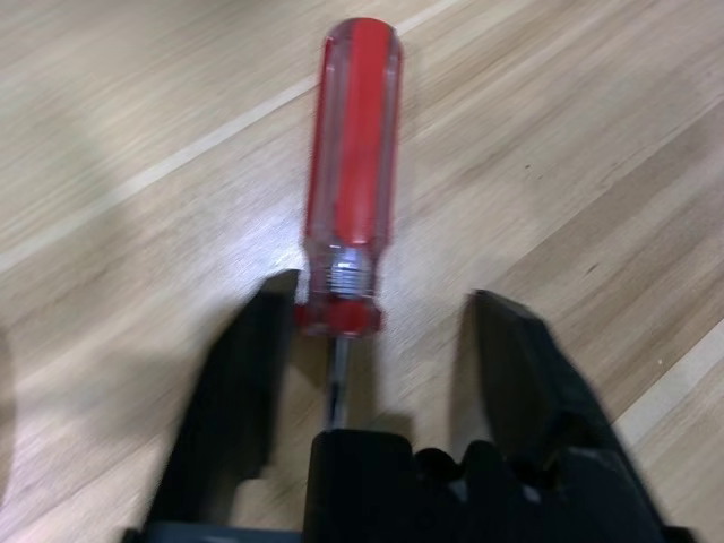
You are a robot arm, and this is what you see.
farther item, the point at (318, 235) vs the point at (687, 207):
The point at (687, 207).
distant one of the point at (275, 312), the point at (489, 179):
The point at (489, 179).
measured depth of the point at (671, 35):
143 mm.
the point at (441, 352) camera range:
122 mm.
